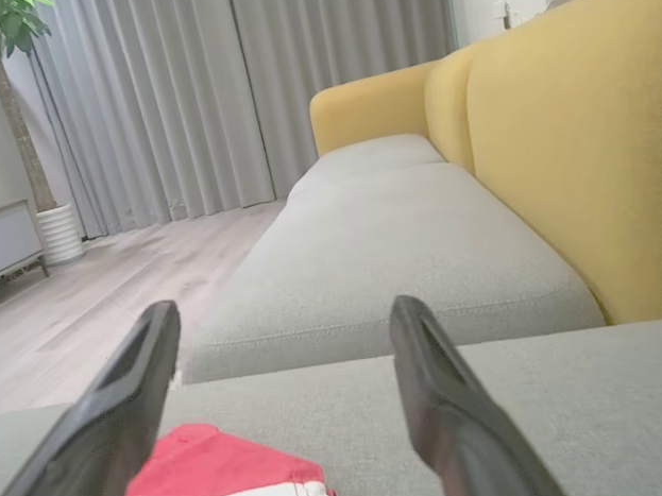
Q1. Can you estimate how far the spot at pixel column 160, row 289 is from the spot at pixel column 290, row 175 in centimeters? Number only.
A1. 187.4

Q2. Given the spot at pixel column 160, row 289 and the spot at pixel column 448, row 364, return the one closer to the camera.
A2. spot at pixel column 448, row 364

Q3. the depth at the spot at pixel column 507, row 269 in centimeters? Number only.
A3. 72.4

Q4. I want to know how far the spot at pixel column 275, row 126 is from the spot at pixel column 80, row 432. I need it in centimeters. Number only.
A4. 390.7

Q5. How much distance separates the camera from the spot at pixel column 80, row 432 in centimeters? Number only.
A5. 7.2

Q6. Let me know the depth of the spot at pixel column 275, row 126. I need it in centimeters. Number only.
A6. 385.3

